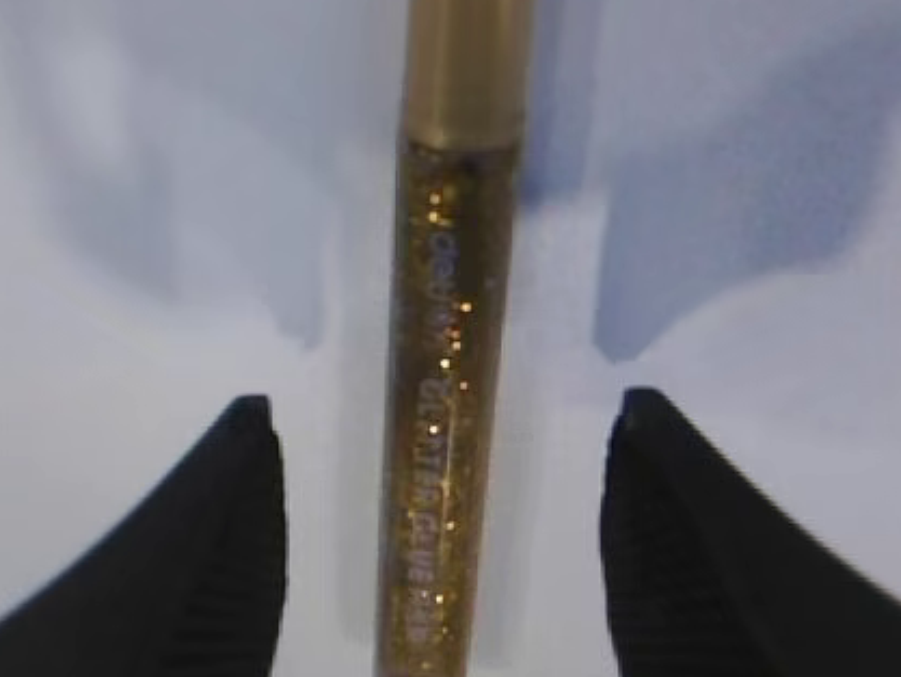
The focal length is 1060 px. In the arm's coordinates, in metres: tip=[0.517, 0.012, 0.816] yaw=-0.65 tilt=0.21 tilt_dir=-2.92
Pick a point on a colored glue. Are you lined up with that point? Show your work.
Colored glue: pixel (448, 264)
Going straight down, the gripper lands at: (446, 377)
Offset right in the image ≈ 0.000 m
Offset up in the image ≈ 0.015 m
Image right, in the arm's axes = (cos(yaw), sin(yaw)) = (cos(-0.65), sin(-0.65)) = (0.796, -0.605)
Image up, in the arm's axes = (-sin(yaw), cos(yaw)) = (0.605, 0.796)
Move = offset right · image right + offset up · image up = 0.000 · (0.796, -0.605) + 0.015 · (0.605, 0.796) = (0.009, 0.012) m
Target = tip + move = (0.517, 0.012) + (0.009, 0.012) = (0.526, 0.024) m
Distance to move = √(0.009² + 0.012²) = 0.015 m
Lined up (within 0.02 m)? 0.015 < 0.02, so yes
